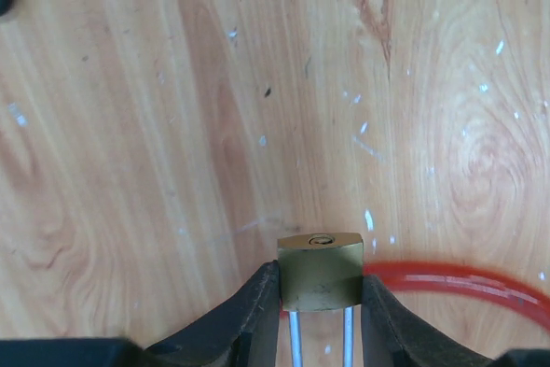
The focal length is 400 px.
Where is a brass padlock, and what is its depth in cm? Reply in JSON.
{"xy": [321, 257], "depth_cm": 13.8}
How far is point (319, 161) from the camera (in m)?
0.16
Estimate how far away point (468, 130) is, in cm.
15.2
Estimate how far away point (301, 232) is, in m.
0.17
